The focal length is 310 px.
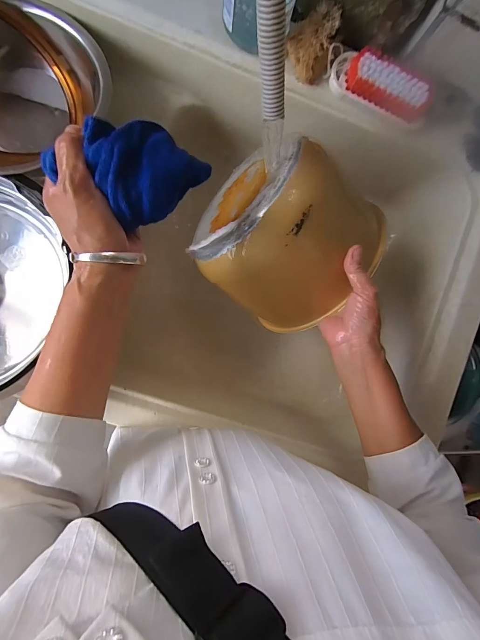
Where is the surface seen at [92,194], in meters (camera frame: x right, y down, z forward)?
(-0.106, -0.090, 0.223)

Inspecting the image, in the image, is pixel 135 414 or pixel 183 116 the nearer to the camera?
pixel 135 414

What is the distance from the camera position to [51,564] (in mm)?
171

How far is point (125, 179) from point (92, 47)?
1.077ft

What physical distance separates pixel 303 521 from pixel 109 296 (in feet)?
0.704

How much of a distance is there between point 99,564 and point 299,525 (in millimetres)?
120

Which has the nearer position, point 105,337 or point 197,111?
point 105,337

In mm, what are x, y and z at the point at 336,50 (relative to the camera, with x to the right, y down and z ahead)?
(121, -340, 390)

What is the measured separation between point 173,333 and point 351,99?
1.561 feet

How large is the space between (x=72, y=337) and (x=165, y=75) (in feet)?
1.410

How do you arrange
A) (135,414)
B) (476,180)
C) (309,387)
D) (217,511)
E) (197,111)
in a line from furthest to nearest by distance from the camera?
(309,387) > (197,111) > (476,180) > (135,414) > (217,511)

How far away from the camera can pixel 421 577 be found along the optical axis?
0.585ft

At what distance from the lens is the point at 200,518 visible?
20.7 cm

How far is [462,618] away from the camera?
6.32 inches

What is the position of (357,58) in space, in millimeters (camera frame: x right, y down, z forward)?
(147, -325, 386)

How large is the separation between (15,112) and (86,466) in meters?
0.489

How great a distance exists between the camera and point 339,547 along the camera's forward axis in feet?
0.627

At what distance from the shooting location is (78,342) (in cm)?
24.2

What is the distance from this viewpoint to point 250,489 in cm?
23.3

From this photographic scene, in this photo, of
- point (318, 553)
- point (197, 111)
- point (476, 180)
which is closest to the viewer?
point (318, 553)

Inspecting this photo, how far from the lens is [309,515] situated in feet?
0.684

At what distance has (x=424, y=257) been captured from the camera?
507 mm

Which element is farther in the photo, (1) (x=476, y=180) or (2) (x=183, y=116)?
(2) (x=183, y=116)
